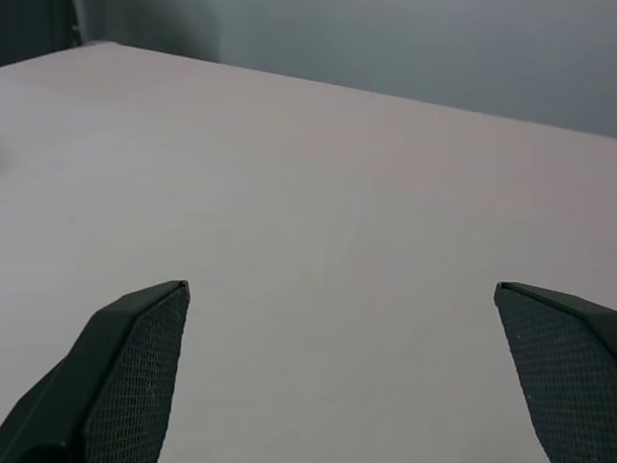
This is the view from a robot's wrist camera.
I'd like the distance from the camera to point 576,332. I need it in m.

0.076 m.

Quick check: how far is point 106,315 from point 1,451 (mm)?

24 mm.

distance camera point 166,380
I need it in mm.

86 mm.

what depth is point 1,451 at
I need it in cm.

5.4 cm.

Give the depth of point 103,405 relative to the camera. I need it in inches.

2.3 in.

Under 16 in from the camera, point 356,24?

No.

